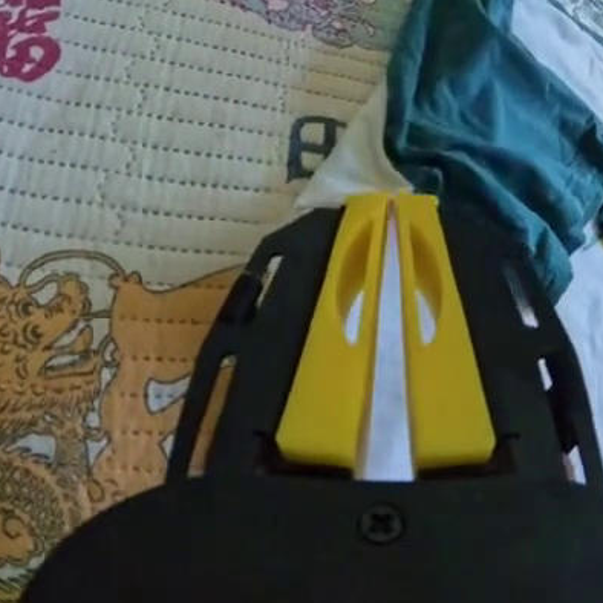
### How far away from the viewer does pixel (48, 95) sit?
16.1 centimetres

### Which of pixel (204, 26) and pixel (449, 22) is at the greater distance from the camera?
pixel (449, 22)

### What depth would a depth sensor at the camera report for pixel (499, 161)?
22.3 centimetres

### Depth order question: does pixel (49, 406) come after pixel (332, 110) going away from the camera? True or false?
false

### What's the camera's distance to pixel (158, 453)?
16.7 centimetres

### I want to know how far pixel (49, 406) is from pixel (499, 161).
25.3 centimetres

